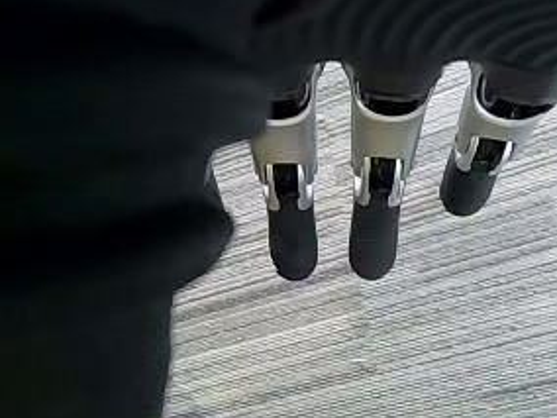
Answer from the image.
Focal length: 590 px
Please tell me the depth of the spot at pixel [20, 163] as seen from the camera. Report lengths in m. 0.045 m
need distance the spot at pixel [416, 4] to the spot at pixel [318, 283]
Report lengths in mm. 549 mm
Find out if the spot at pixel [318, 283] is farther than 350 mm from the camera yes
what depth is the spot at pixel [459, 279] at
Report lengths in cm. 54.9 cm
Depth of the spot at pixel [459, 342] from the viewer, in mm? 530 mm
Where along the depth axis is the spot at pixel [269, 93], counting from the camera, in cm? 6.6 cm
